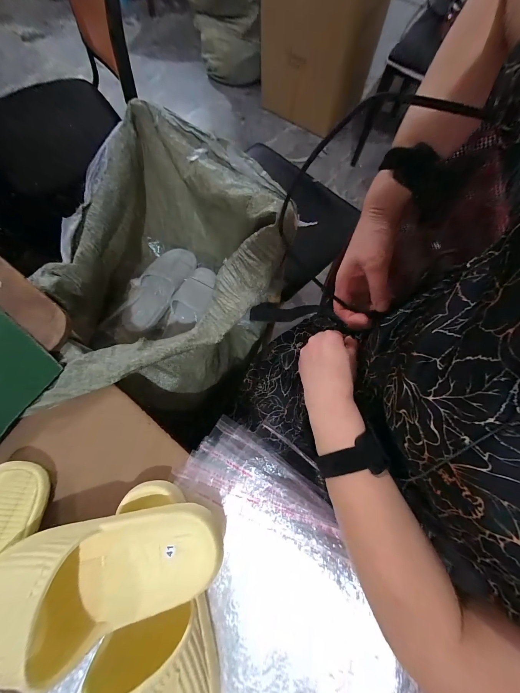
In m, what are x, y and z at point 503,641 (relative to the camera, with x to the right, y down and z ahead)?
(0.163, 0.197, 0.171)

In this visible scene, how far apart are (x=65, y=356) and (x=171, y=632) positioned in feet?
1.196

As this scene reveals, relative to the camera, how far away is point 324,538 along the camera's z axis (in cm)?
30.5

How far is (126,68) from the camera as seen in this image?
693mm

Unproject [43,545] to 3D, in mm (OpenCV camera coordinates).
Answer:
(-220, 202, 259)

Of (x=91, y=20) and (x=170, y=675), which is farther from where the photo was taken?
(x=91, y=20)

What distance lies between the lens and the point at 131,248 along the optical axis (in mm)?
725

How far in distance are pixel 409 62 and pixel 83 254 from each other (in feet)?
5.637

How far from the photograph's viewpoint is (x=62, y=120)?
39.93 inches

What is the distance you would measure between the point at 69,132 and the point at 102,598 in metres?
1.506

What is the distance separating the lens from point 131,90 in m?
0.732

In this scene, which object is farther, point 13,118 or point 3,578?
point 13,118

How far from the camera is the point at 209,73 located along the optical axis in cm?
186.8

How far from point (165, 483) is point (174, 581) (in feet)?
0.311

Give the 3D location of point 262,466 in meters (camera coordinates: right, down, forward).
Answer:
(0.004, 0.159, 0.339)

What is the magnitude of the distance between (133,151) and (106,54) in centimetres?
73.8

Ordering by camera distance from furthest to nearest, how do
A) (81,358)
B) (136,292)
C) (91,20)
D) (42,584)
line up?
1. (91,20)
2. (136,292)
3. (81,358)
4. (42,584)

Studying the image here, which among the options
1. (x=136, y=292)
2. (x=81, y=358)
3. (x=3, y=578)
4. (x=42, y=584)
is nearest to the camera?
(x=42, y=584)

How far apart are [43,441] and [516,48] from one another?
1.966 feet

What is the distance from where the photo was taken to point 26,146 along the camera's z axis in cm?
102.5

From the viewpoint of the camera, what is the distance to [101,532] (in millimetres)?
275

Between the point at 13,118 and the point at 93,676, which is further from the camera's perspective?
the point at 13,118

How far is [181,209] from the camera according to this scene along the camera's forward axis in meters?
0.694
